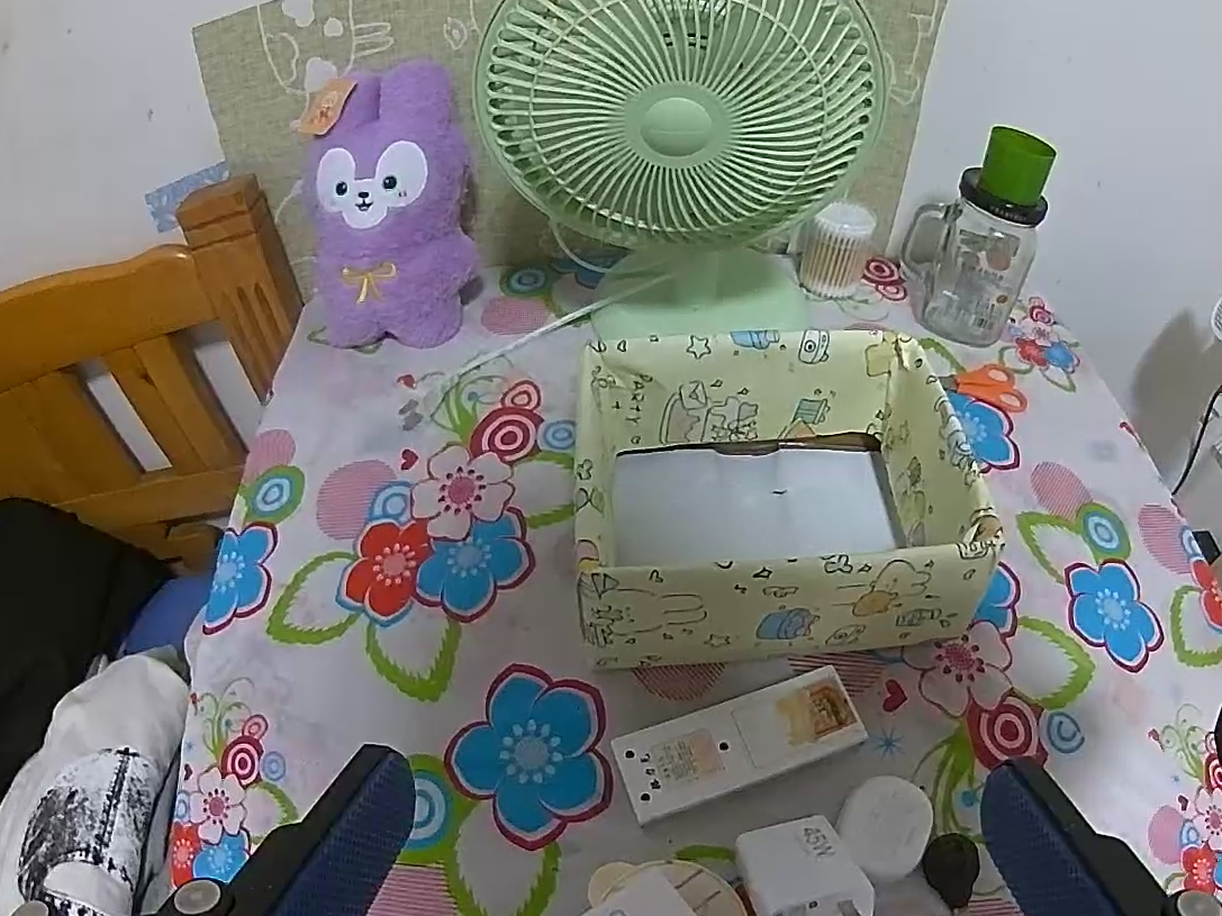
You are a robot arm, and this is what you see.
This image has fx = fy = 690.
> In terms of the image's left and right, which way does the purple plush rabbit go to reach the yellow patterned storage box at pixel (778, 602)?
right
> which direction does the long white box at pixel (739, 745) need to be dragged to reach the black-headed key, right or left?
right
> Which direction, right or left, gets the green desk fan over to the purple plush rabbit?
left
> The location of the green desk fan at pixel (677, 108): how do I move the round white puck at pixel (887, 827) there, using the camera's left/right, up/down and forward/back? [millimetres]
101 mm to the left, then 348 mm up, then 20 mm back
